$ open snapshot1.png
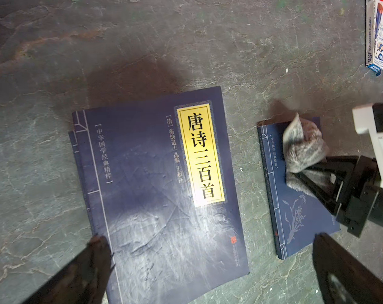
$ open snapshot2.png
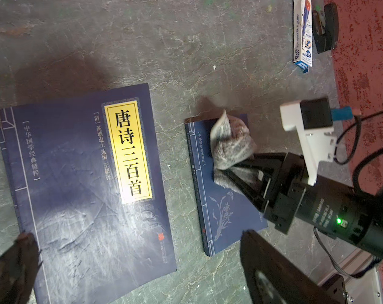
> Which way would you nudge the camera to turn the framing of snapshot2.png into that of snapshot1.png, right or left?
Left
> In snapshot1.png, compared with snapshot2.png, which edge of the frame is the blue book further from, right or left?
Left
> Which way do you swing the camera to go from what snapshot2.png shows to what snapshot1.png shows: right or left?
Left
